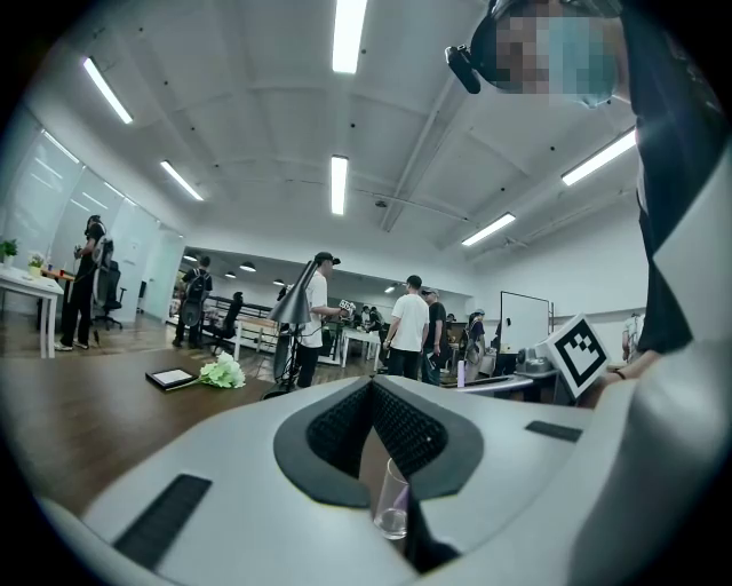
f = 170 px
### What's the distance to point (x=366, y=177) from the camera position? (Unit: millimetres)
Looks like 2862 millimetres.

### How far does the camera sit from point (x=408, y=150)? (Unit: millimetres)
Looks like 2147 millimetres.

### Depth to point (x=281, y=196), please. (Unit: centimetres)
About 355.7 centimetres from the camera.

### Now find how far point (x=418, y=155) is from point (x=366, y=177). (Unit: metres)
roughly 1.044 metres

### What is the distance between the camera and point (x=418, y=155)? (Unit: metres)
Around 2.180 metres.

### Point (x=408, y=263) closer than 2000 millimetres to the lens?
No.

